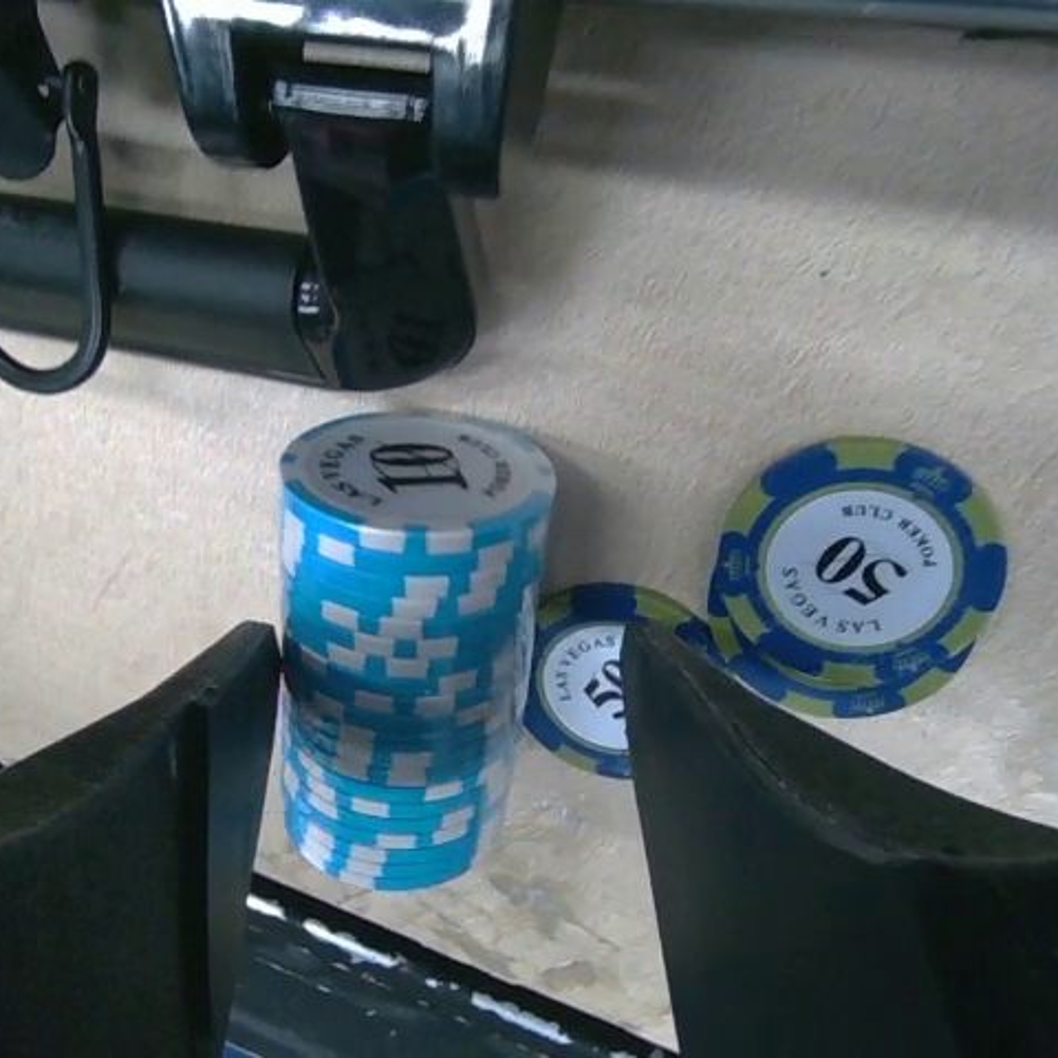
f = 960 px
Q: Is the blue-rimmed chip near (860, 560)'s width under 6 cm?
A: yes
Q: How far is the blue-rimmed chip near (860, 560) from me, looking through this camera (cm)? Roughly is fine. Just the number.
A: 14
